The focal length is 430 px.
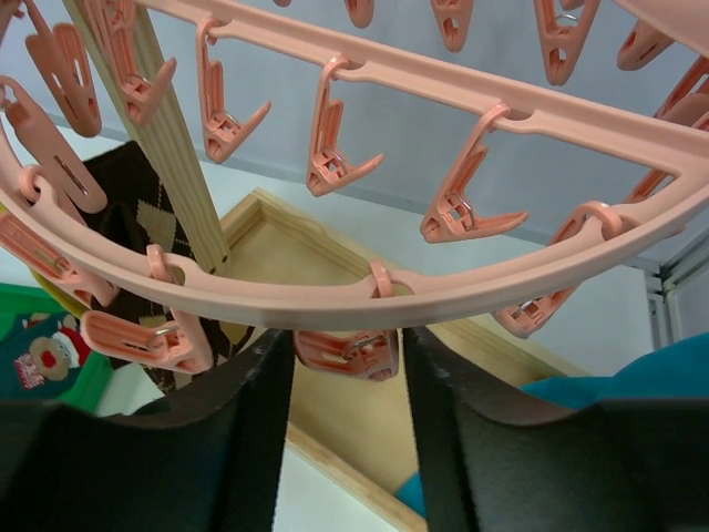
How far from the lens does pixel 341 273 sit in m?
0.575

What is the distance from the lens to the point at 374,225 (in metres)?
0.628

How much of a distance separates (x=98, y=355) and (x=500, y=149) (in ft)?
1.728

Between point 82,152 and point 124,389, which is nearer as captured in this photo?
point 124,389

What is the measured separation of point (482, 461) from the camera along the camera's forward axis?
0.063m

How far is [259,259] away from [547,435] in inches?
21.90

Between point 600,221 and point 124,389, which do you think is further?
point 124,389

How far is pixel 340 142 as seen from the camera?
0.619 metres

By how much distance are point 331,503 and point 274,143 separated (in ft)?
1.611

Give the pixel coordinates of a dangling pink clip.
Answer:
[334,346]

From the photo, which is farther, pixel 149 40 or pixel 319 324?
pixel 149 40

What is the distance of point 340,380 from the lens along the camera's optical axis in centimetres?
49.6

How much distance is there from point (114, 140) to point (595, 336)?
30.41 inches

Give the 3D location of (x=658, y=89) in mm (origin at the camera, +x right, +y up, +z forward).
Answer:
(318, 185, 445)

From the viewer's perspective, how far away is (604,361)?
52.9 cm

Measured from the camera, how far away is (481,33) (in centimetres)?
45.3

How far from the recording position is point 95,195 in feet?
0.740

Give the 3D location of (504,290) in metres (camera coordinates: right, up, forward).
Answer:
(0.037, -0.006, 0.105)
